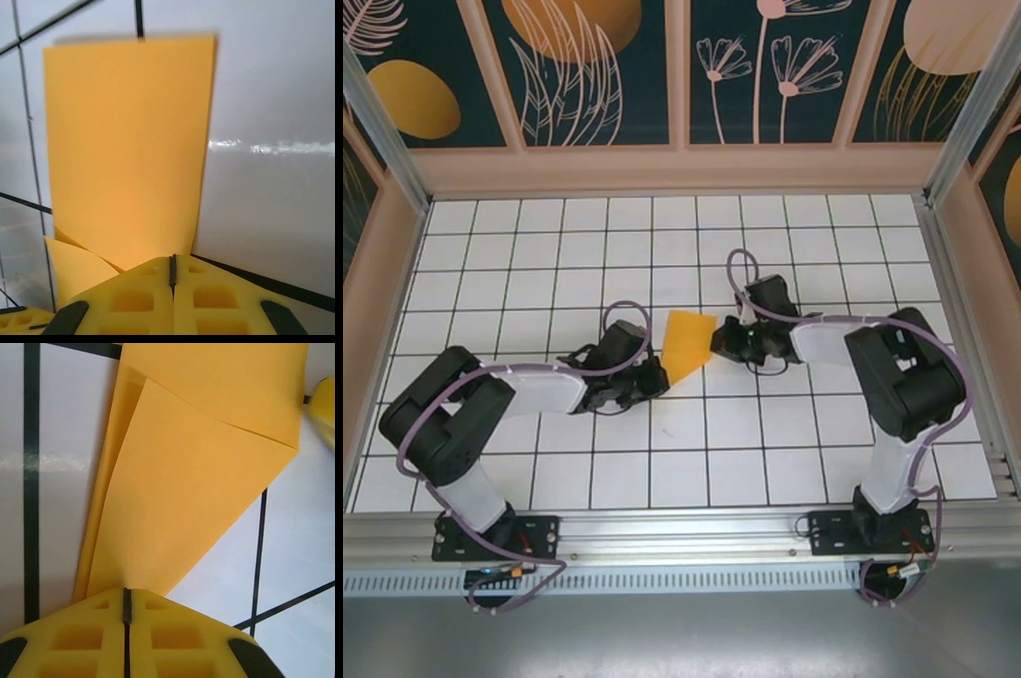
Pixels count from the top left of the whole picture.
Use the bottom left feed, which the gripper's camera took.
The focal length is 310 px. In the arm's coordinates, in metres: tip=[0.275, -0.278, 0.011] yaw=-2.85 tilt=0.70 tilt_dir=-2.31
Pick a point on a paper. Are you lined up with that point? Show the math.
Paper: at (203, 457)
Going straight down, the gripper lands at: (122, 600)
Offset right in the picture ≈ 0.033 m
Offset up in the picture ≈ 0.043 m
Picture right, in the arm's axes = (cos(yaw), sin(yaw)) = (cos(-2.85), sin(-2.85)) = (-0.958, -0.287)
Picture up, in the arm's axes = (-sin(yaw), cos(yaw)) = (0.287, -0.958)
Move = offset right · picture right + offset up · picture up = 0.033 · (-0.958, -0.287) + 0.043 · (0.287, -0.958) = (-0.019, -0.051) m
Target = tip + move = (0.275, -0.278) + (-0.019, -0.051) = (0.256, -0.329) m
Length of the move = √((-0.019)² + (-0.051)²) = 0.054 m
Lined up (within 0.02 m)? 0.054 ≥ 0.02, so no
